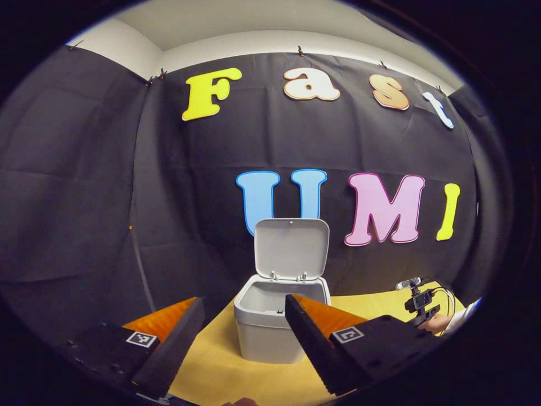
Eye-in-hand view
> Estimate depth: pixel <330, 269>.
0.709 m.
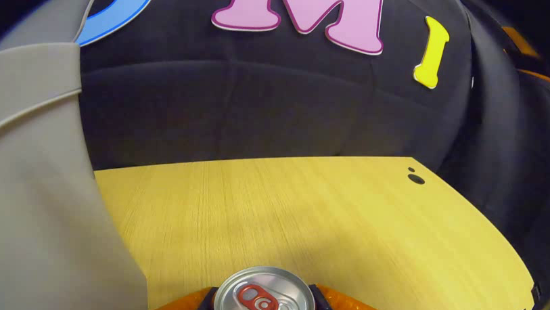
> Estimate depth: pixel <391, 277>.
0.241 m.
